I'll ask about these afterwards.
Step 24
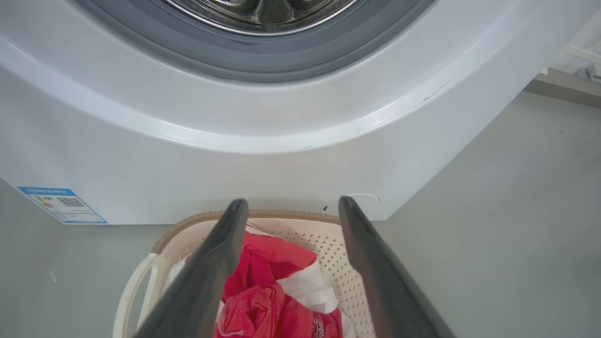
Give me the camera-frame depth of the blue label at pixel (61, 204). 311 mm.
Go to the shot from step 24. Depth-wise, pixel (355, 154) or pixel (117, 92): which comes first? Pixel (117, 92).
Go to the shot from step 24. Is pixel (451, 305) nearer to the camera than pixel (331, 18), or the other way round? Pixel (331, 18).
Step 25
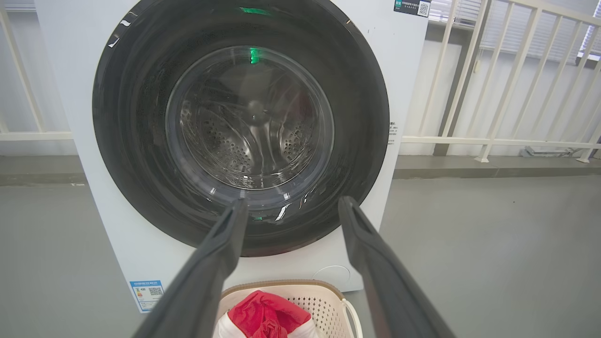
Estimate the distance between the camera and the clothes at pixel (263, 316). 445 mm.
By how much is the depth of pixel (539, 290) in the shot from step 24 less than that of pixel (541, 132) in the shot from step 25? 1126 mm.
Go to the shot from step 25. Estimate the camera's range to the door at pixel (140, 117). 344 mm.
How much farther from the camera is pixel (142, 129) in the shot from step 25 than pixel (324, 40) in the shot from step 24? 151 mm.
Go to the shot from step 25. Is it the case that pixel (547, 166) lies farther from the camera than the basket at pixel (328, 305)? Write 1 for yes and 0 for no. 1
